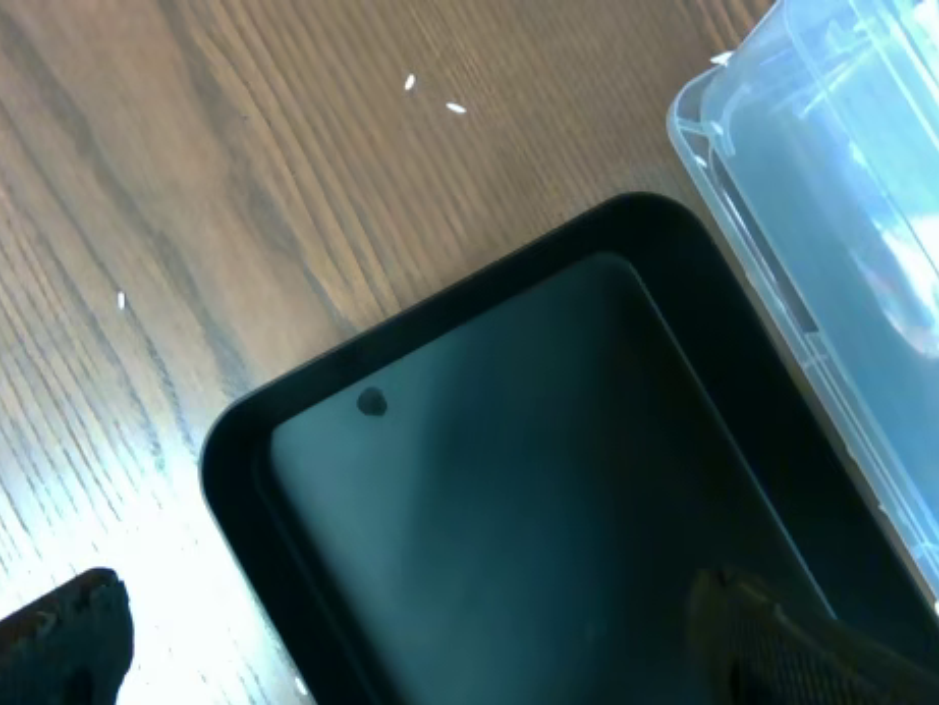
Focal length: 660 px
1. Based on this wrist cam shot, is the black tray near (479, 485) left of where the TCP is now?
Options: Yes | No
No
2. how far till the fingertips are even with the black tray near (479, 485)
Options: 22.8 centimeters | 13.6 centimeters
13.6 centimeters
